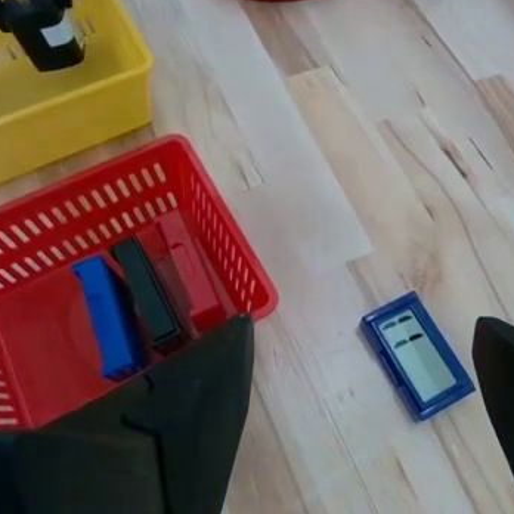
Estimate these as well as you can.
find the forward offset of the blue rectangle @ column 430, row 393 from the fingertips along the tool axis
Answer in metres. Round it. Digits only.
0.12
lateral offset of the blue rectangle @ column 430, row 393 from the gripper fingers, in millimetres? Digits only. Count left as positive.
-47
